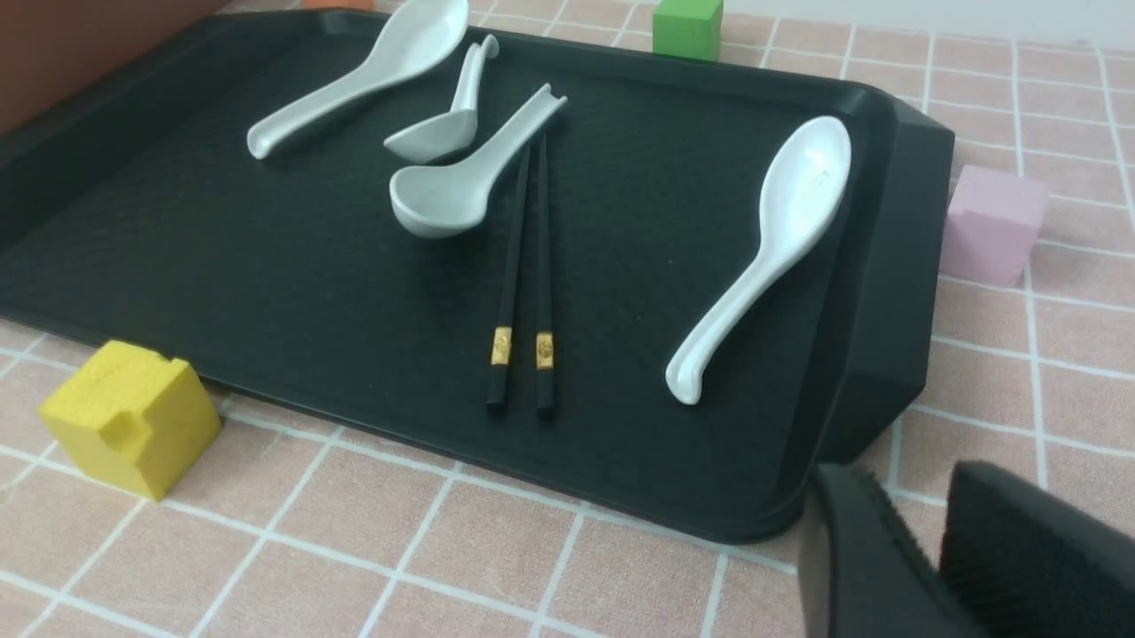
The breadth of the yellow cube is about 5.4cm.
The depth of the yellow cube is 26.6cm.
